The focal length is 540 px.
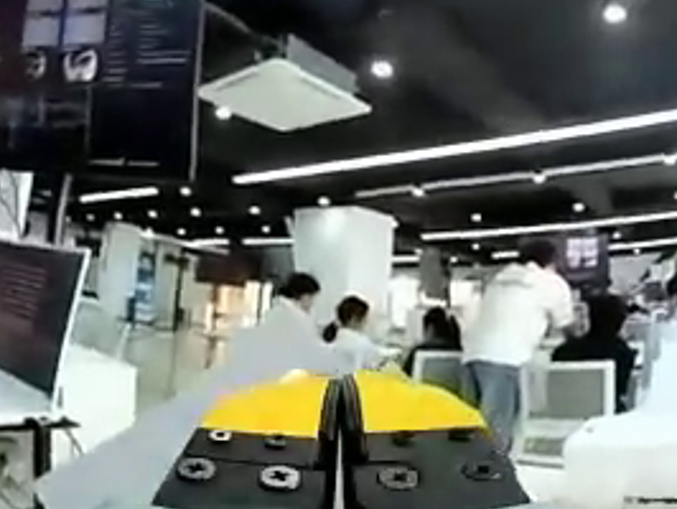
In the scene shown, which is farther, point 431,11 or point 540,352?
point 431,11

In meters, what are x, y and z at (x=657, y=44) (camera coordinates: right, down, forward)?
(2.247, -1.338, 3.037)

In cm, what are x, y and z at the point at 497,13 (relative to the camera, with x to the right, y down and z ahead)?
(100.2, -145.3, 296.8)

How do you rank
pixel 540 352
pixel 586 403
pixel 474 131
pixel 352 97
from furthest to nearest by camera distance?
pixel 474 131, pixel 352 97, pixel 540 352, pixel 586 403

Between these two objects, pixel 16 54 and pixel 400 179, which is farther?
pixel 400 179

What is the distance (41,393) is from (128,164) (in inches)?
14.29

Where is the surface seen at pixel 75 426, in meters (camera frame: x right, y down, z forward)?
(-0.370, 0.267, 0.684)

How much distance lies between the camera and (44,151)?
0.741 meters

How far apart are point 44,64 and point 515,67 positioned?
3472mm

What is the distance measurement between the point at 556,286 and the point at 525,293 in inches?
7.92

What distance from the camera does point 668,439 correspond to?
69.1cm

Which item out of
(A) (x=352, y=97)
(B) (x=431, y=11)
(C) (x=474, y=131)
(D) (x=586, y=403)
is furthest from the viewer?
(C) (x=474, y=131)

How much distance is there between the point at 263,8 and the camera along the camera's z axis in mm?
3112

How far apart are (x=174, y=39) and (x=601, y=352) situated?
7.770ft

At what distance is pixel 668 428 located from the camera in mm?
756

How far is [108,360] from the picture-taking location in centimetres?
215.6

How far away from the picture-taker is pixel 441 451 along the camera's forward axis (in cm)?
8.2

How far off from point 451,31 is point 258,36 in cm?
125.6

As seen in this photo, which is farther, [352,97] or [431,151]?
[431,151]

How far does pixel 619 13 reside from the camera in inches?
90.02

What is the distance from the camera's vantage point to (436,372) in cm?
277.9

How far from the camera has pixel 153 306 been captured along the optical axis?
5.246 m

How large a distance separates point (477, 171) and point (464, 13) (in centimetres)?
224.5
